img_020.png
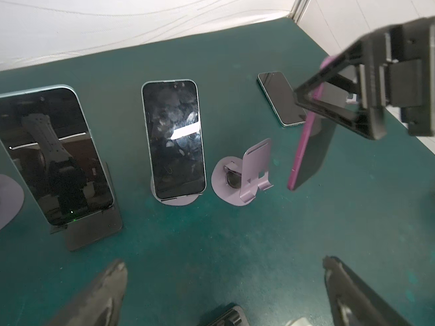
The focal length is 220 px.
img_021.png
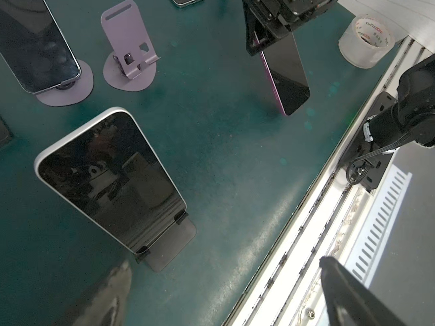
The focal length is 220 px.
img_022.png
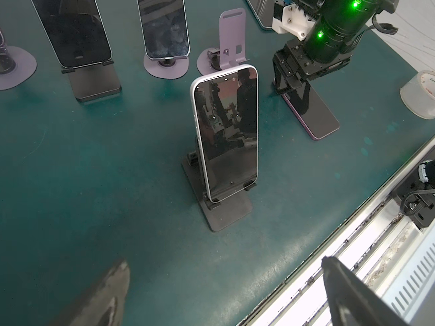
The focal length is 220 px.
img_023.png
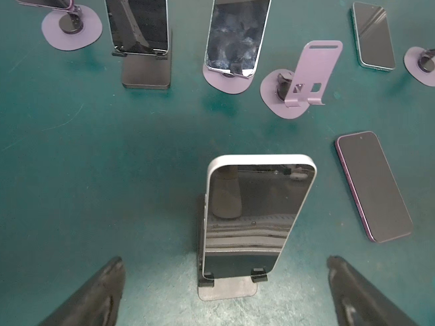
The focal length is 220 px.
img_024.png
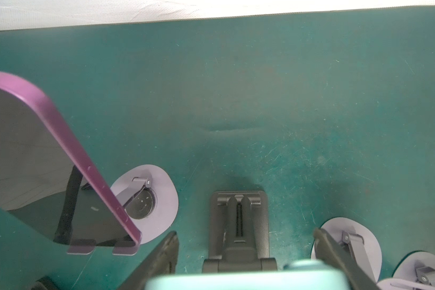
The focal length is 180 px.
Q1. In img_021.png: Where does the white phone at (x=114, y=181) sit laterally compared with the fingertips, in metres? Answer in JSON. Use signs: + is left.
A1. {"left_m": 0.090}

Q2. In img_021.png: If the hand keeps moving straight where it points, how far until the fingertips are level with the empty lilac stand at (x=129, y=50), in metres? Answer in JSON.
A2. {"estimate_m": 0.283}

